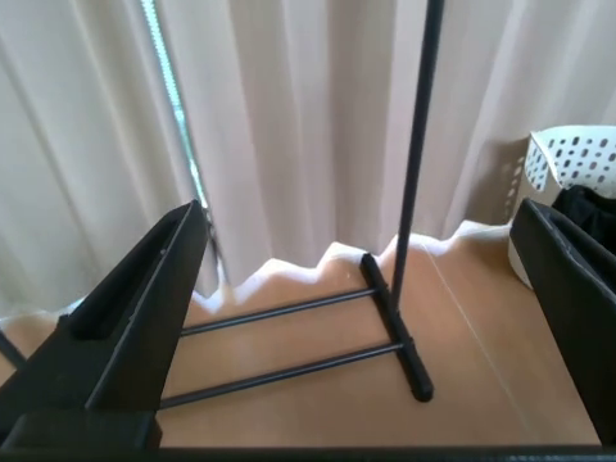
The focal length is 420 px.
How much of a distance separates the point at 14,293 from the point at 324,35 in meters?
0.958

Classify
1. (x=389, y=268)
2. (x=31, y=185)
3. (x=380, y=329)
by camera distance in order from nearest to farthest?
(x=31, y=185) → (x=380, y=329) → (x=389, y=268)

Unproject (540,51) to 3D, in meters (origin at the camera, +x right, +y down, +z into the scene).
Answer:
(0.495, -0.381, 0.869)

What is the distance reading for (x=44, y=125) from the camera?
28.69 inches

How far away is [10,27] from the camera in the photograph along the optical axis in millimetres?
645

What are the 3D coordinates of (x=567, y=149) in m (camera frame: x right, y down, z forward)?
(0.692, -0.218, 1.087)

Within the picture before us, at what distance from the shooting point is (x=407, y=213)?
786 millimetres

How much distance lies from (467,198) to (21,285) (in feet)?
3.769

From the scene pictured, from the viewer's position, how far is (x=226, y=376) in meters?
0.953

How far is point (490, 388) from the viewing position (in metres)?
0.892

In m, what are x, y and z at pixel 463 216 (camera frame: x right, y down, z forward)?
(0.449, -0.043, 1.200)

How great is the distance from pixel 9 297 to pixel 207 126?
2.377ft

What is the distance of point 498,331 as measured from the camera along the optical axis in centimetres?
99.5

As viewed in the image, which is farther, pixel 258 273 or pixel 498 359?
pixel 258 273

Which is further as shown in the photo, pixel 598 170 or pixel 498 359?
pixel 598 170

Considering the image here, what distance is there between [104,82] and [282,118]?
0.319 m

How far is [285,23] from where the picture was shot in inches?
27.33

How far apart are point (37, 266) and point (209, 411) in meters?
0.508

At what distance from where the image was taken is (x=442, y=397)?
884mm

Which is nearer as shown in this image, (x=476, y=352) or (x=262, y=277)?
(x=476, y=352)

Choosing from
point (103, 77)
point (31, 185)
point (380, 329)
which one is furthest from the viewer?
point (380, 329)

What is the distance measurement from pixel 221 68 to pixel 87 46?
216 millimetres

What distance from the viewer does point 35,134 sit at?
0.798 metres
